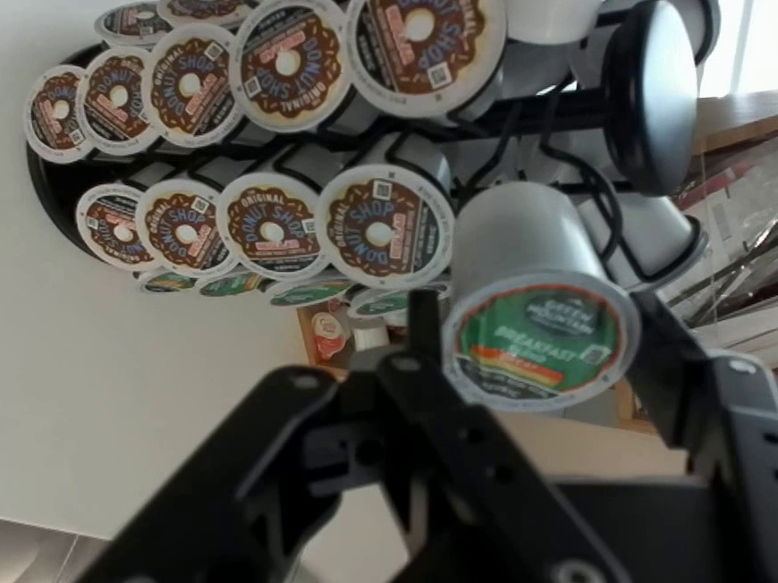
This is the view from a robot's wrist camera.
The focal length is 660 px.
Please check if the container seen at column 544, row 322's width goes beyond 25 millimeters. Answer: yes
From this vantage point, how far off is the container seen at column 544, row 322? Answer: 14.5 centimeters
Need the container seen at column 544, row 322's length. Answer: 5.8 centimeters
